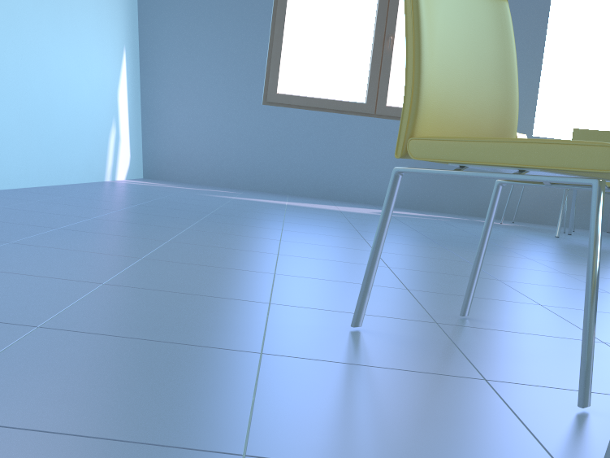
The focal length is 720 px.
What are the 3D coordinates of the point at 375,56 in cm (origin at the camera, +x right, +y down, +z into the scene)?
(58, -142, 591)

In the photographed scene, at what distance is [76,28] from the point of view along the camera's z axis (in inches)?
163

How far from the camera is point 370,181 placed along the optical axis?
234 inches

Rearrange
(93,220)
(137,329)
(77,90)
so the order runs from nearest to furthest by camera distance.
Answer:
(137,329)
(93,220)
(77,90)

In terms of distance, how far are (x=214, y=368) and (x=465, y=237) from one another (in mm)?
2923

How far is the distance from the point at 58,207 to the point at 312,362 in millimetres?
2086

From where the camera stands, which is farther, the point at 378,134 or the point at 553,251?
the point at 378,134

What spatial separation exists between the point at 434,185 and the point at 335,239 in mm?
3202

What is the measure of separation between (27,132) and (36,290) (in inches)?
96.3

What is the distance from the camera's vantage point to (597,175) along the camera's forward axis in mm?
1148

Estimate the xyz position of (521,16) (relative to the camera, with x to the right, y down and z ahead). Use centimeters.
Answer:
(175, -172, 584)

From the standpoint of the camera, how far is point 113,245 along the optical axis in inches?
81.3

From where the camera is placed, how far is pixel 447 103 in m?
1.37

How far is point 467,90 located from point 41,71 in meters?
2.84

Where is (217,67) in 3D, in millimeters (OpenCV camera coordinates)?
(-719, -1318, 5845)

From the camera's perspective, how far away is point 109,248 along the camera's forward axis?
2.00 m

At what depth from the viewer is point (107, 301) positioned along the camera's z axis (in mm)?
1357

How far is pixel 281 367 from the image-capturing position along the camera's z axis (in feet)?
3.52

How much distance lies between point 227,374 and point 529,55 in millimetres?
5478

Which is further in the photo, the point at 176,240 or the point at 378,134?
the point at 378,134

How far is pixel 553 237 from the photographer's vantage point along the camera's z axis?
464 cm

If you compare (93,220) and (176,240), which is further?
(93,220)

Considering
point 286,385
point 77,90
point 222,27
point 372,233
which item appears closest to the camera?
point 286,385
